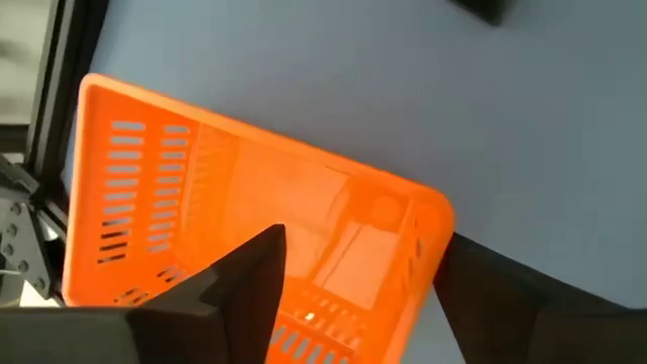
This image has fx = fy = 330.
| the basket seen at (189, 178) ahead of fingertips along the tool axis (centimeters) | 6.7 |
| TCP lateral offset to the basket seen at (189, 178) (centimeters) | left 8.3 |
